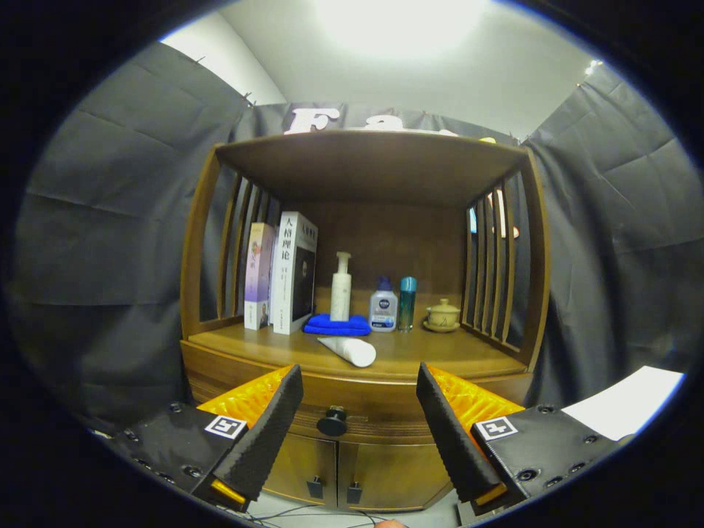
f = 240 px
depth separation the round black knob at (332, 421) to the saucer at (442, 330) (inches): 10
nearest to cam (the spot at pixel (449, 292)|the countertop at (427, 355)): countertop at (427, 355)
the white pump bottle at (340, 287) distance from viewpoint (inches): 21
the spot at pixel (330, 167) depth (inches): 17
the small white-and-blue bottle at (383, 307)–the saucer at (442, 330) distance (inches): 6
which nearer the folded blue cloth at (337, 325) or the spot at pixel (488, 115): folded blue cloth at (337, 325)
